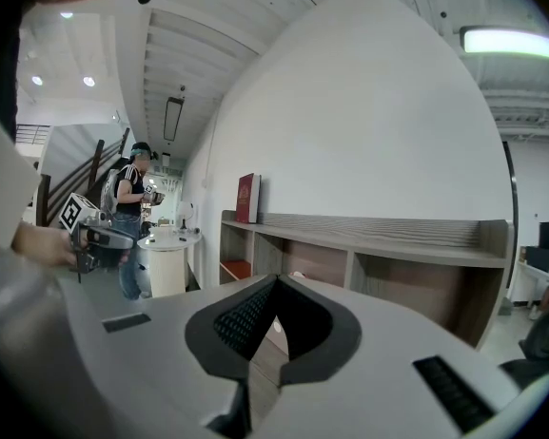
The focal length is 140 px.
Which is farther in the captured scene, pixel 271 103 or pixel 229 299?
pixel 271 103

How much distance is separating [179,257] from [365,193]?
1287mm

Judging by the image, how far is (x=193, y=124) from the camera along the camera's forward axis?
2.143 meters

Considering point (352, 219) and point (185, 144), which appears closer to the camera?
point (352, 219)

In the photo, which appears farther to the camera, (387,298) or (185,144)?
(185,144)

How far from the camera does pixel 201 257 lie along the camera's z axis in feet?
5.181

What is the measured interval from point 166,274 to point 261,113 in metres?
1.324

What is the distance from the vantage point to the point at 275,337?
1.870ft

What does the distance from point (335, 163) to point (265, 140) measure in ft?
1.422

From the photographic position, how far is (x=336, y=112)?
0.372 meters

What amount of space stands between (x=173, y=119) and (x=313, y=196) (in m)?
2.262

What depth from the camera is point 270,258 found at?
1.683 ft

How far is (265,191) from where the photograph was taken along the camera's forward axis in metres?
0.648

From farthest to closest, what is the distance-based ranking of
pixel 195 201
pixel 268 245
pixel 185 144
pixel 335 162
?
pixel 185 144 → pixel 195 201 → pixel 268 245 → pixel 335 162

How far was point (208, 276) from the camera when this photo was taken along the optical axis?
133.8 centimetres

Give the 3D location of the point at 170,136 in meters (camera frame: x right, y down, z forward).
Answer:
(-1.802, -1.389, 1.919)

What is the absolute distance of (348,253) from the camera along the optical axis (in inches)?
9.24

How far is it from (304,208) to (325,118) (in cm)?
32.4

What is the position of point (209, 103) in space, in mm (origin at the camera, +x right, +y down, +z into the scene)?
(-995, -1726, 1654)

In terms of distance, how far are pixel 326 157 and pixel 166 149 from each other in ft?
14.396

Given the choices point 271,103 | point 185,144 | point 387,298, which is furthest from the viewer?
point 185,144

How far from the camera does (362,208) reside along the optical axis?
1.077ft

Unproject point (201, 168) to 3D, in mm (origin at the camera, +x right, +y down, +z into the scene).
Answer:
(-1059, -716, 1858)
